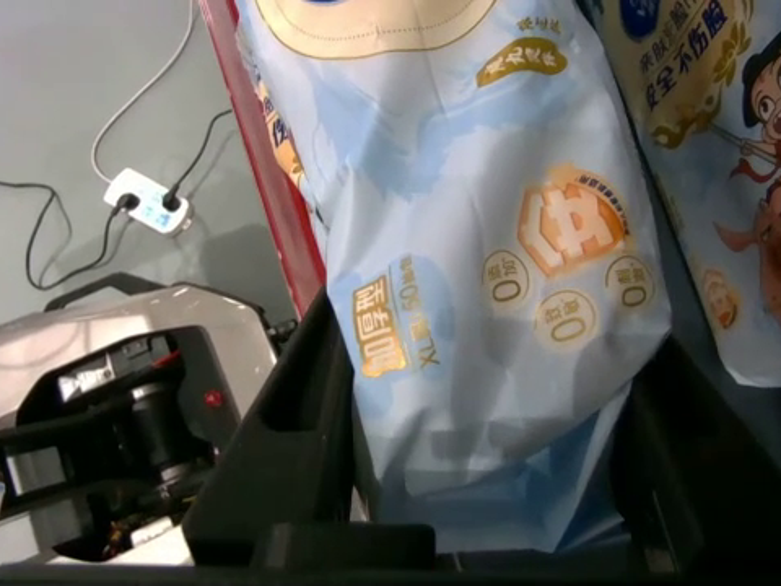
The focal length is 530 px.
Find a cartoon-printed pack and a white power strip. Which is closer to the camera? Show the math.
Cartoon-printed pack: at (545, 295), depth: about 8.6 cm
White power strip: at (150, 214), depth: about 114.0 cm
Depths: 8.6 < 114.0
Closer to the camera: cartoon-printed pack
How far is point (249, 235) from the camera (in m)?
1.138
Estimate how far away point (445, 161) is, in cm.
9.0
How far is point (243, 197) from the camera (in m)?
1.154
